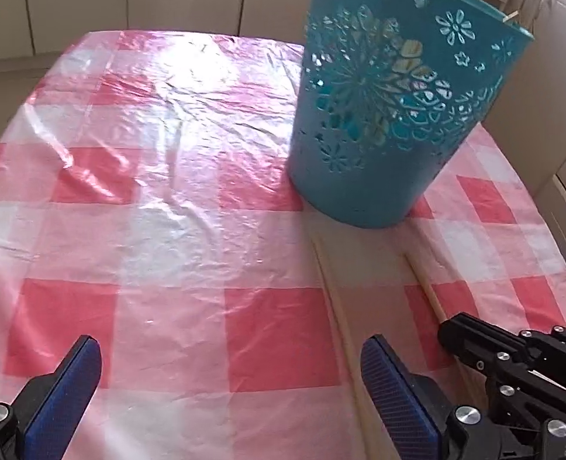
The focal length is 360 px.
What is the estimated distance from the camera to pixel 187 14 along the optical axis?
0.988 metres

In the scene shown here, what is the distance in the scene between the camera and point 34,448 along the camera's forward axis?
5.4cm

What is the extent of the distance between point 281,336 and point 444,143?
0.443 feet

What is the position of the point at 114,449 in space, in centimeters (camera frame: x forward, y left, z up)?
(11.9, 6.8, -9.4)

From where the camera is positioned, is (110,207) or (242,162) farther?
(242,162)

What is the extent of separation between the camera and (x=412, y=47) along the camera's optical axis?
0.138 m

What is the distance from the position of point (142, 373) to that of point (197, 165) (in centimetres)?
14.7

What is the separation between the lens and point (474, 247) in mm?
257

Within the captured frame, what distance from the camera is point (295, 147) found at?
0.236 metres

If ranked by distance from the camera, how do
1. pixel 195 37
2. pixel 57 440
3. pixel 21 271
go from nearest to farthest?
pixel 57 440 < pixel 21 271 < pixel 195 37

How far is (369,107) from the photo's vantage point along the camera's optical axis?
171 millimetres

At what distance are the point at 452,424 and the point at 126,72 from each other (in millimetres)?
360

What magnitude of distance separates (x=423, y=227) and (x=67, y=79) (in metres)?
0.340

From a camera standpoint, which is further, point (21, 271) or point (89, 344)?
point (21, 271)

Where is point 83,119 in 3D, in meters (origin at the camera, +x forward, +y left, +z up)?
(0.247, 0.157, 0.091)

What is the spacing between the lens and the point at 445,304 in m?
0.214

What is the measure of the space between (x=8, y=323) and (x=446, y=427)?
0.189 meters

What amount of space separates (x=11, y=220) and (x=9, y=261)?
0.032 meters

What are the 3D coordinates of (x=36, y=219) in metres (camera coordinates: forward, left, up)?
(0.181, 0.148, 0.008)

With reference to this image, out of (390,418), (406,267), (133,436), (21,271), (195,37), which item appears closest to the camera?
(390,418)

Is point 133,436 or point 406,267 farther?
point 406,267

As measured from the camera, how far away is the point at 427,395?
84mm

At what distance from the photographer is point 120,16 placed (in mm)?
948
